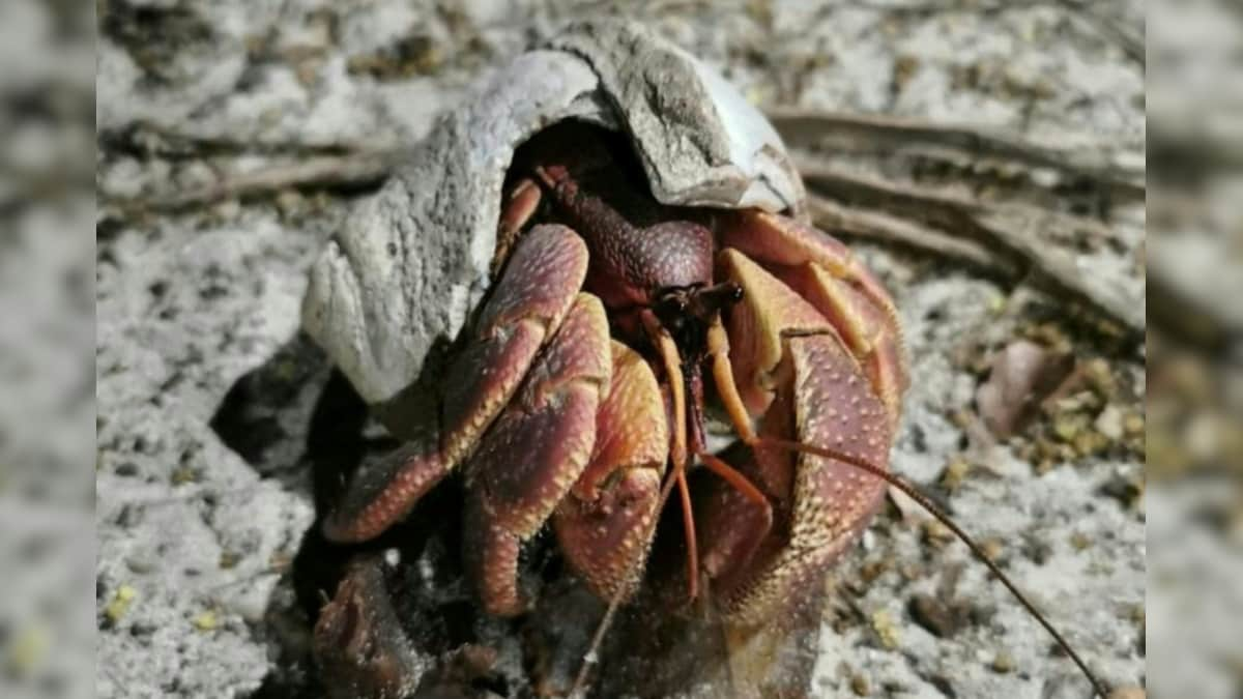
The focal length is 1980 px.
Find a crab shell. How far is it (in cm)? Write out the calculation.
Position in the image: (462, 181)
Endpoints: (310, 331), (716, 74)
Size in pixels = √((716 − 310)² + (331 − 74)²) = 481 px
Physical size ≈ 5.5 cm
Distance = focal length × physical size / size in pixels = 1980 × 5.5 / 481 = 22.6 cm
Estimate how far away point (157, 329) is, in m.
0.265
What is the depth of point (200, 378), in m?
0.261
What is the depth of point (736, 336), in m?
0.225
